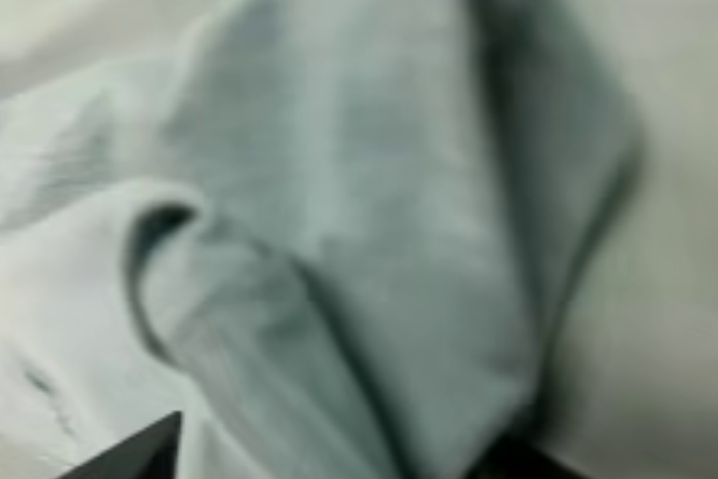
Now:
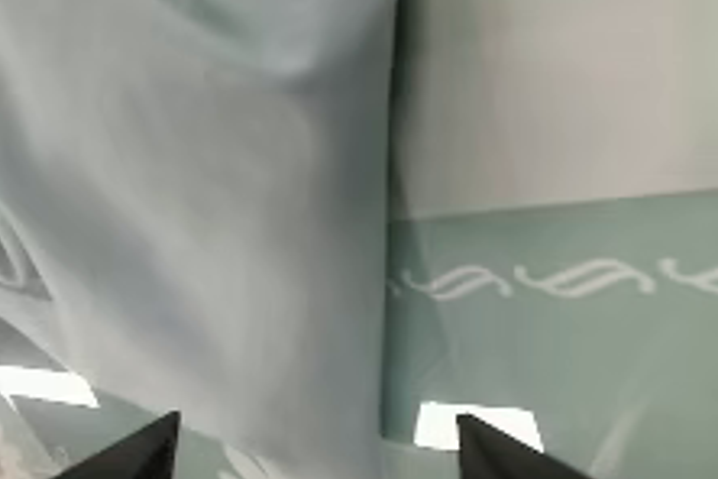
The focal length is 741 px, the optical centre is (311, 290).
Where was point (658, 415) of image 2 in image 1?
out of view
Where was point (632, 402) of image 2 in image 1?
out of view
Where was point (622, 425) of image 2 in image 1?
out of view
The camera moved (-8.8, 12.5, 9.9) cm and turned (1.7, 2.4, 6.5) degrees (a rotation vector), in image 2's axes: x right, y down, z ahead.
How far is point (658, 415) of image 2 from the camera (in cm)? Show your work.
In image 1: out of view, so can't triangulate
Depth ≈ 18.6 cm
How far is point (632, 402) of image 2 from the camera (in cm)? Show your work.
In image 1: out of view, so can't triangulate
Depth ≈ 18.9 cm
